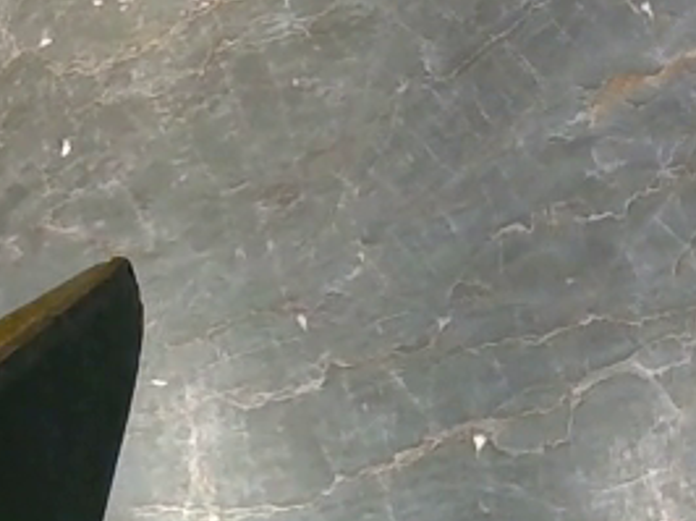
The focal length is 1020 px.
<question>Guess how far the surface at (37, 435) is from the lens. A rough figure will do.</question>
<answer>0.12m.</answer>
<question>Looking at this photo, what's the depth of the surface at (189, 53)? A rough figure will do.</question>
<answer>0.41m.</answer>
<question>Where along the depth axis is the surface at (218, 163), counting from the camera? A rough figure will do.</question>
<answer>0.40m.</answer>
